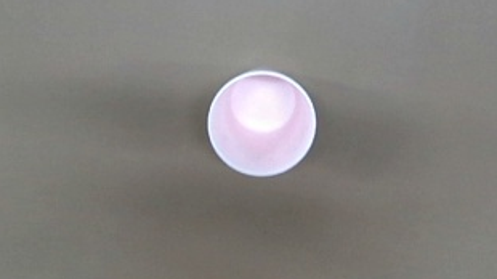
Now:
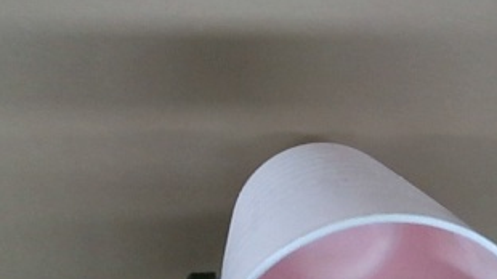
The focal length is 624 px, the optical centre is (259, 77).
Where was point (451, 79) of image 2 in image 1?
[343, 74]
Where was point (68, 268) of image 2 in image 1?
[157, 144]
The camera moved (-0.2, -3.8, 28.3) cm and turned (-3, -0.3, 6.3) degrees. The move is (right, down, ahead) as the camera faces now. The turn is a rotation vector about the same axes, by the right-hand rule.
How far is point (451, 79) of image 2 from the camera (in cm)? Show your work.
In image 1: (343, 74)
Lens distortion: small
With the camera's turn undone = (343, 74) rotated by (3, 0.3, -6.3) degrees = (344, 32)
Shift in x = 344 - 451 = -107 px
Pixels from centre = 344 - 259 = 85 px
Depth = (focal length * move right - pixels from centre * move ahead) / shift = (624 * (-0.2) - 85 * 28.3) / (-107) = (-124.8 - 2405.5) / (-107) = -2530.3 / (-107) = 23.6 cm
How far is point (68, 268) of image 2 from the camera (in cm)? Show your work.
In image 1: (157, 144)
Lens distortion: small
With the camera's turn undone = (157, 144) rotated by (3, 0.3, -6.3) degrees = (167, 122)
Shift in y = 122 - 268 = -146 px
Pixels from centre = 122 - 77 = 45 px
Depth = (focal length * move down - pixels from centre * move ahead) / shift = (624 * (-3.8) - 45 * 28.3) / (-146) = (-2371.2 - 1273.5) / (-146) = -3644.7 / (-146) = 25.0 cm
